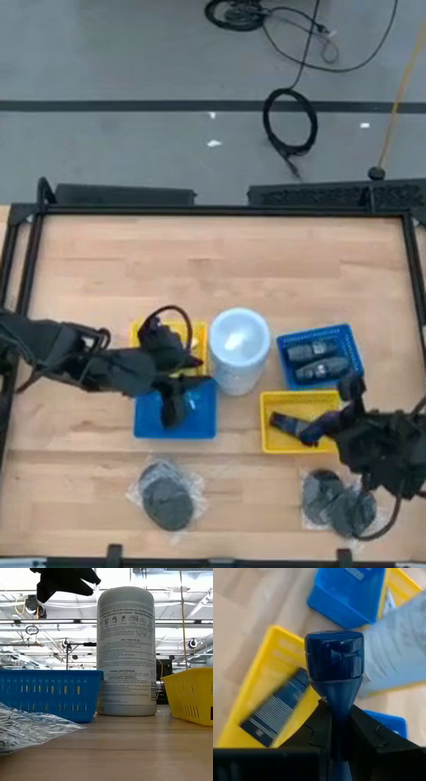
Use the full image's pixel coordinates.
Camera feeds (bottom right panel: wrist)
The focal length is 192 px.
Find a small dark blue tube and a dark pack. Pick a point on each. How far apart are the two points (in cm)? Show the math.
Small dark blue tube: pixel (334, 665), depth: about 8.2 cm
Dark pack: pixel (277, 710), depth: about 22.9 cm
Gap across the image: about 7.1 cm
Depth gap = 22.9 - 8.2 = 14.7 cm
Distance = sqrt(gap across the image^2 + depth gap^2) = sqrt(7.1^2 + 14.7^2) = 16.3 cm
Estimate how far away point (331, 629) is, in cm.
32.7
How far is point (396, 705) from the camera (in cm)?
35.9
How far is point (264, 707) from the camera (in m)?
0.225
